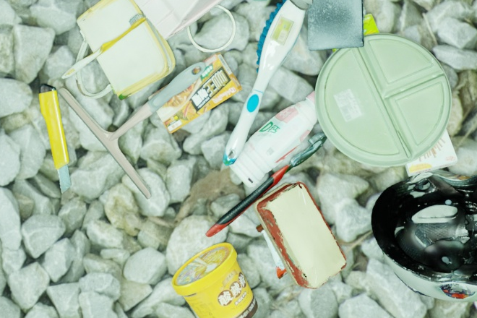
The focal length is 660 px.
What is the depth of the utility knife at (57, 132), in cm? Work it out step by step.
Opposite edges: (45, 84), (66, 190)
Real span across the view ≈ 19.0 cm
Span in pixels = √((66 − 45)² + (190 − 84)²) = 108 px
Depth = focal length × real span / span in pixels = 660 × 19.0 / 108 = 116.1 cm
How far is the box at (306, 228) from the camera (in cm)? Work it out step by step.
Opposite edges: (272, 190), (323, 284)
Real span across the view ≈ 18.1 cm
Span in pixels = √((323 − 272)² + (284 − 190)²) = 107 px
Depth = focal length × real span / span in pixels = 660 × 18.1 / 107 = 111.6 cm
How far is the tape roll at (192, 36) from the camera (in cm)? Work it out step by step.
Opposite edges: (192, 45), (233, 16)
Real span across the view ≈ 8.9 cm
Span in pixels = √((233 − 192)² + (45 − 16)²) = 50 px
Depth = focal length × real span / span in pixels = 660 × 8.9 / 50 = 117.5 cm
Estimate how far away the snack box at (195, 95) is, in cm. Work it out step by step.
Opposite edges: (158, 116), (231, 70)
Real span across the view ≈ 14.8 cm
Span in pixels = √((231 − 158)² + (116 − 70)²) = 86 px
Depth = focal length × real span / span in pixels = 660 × 14.8 / 86 = 113.6 cm
